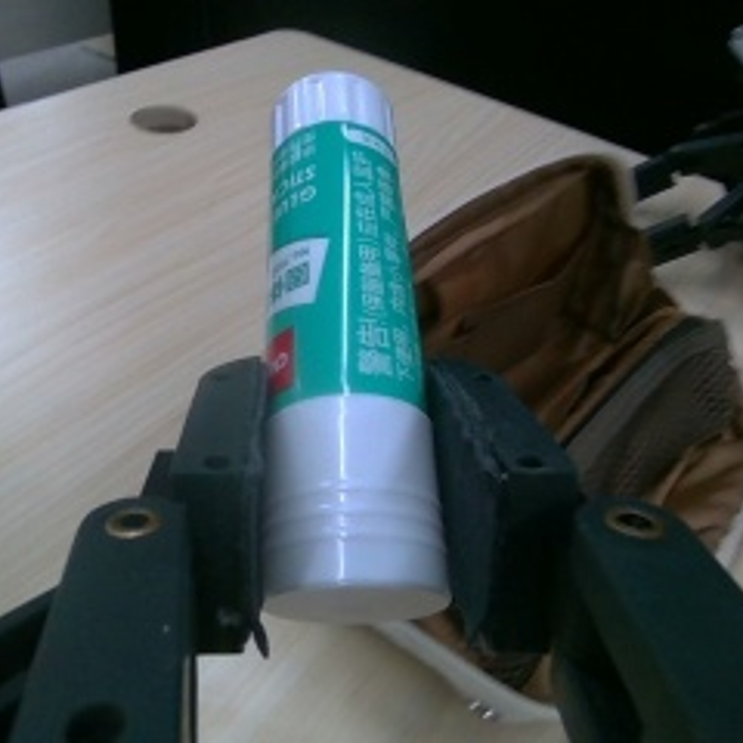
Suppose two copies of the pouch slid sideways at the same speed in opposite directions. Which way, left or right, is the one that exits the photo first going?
right
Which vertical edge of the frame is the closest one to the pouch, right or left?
right
